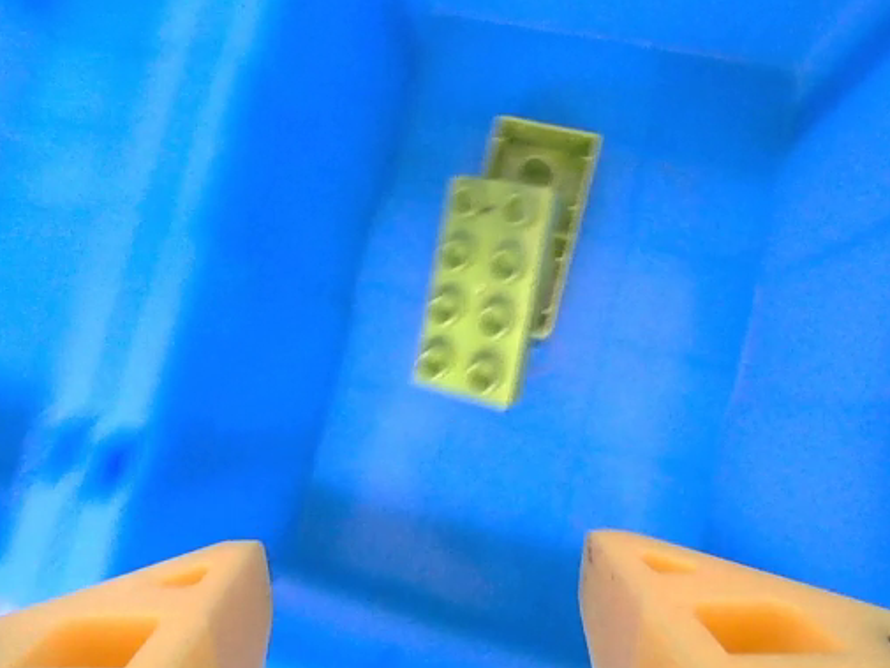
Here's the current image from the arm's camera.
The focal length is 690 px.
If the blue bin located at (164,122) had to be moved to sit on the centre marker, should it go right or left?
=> Right
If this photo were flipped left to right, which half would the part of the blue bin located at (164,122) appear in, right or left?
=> Right
